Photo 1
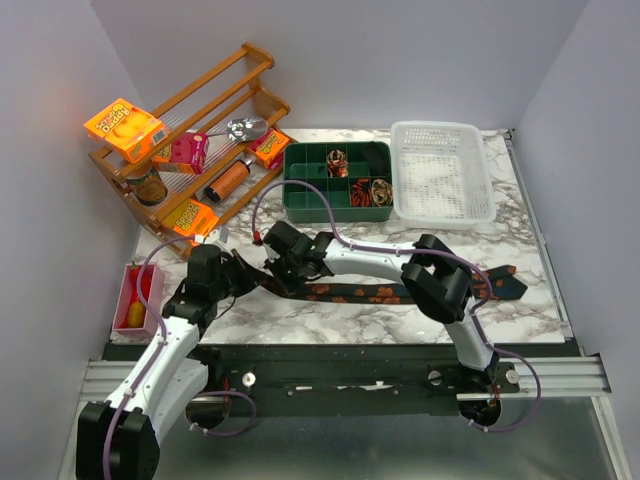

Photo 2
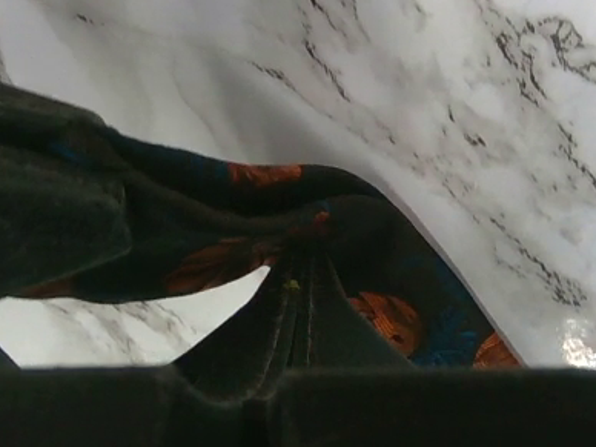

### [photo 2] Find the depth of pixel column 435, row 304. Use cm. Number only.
15.4

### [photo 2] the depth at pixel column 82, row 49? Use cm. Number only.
15.9

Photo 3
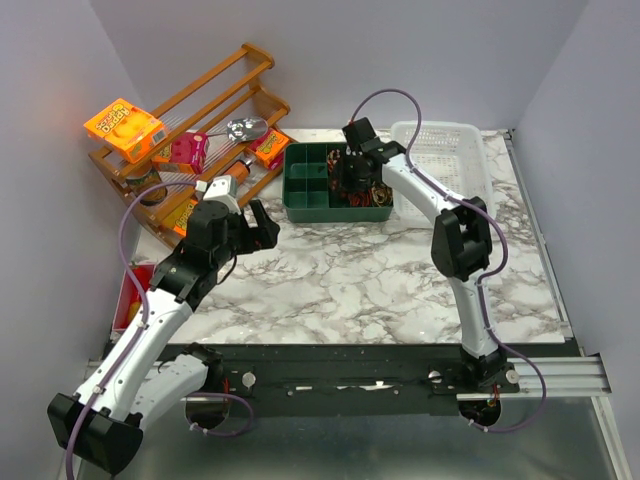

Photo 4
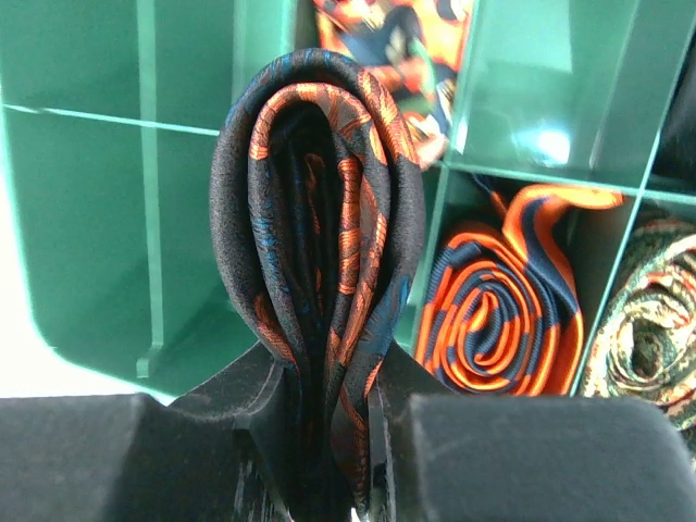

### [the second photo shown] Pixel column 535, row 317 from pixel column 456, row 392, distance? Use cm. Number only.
12.9

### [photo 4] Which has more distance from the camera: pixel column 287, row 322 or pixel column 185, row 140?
pixel column 185, row 140

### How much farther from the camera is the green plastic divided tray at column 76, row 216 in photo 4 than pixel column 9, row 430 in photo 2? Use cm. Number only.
17.6

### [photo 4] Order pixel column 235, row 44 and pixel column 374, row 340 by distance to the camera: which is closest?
pixel column 374, row 340

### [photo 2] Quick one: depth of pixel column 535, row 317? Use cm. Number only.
15.1

